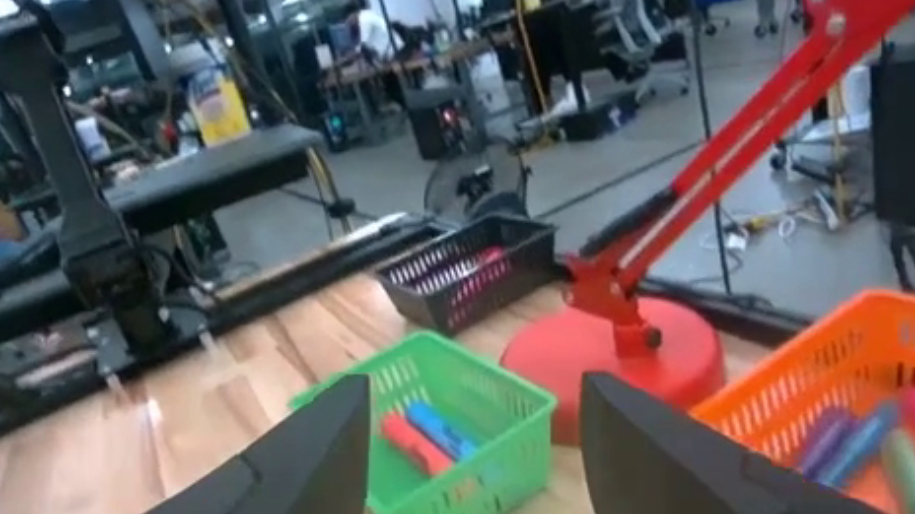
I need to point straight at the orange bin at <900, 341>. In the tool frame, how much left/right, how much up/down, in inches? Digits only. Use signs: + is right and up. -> (9.7, -3.4)
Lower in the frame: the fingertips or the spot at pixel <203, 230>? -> the fingertips
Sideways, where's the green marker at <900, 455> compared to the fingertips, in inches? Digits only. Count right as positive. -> 8.6
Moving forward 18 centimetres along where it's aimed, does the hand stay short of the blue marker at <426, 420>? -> yes
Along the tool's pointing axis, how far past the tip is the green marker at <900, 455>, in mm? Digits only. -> 158
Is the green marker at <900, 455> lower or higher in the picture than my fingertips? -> lower
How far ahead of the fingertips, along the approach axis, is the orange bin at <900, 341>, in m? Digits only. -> 0.209
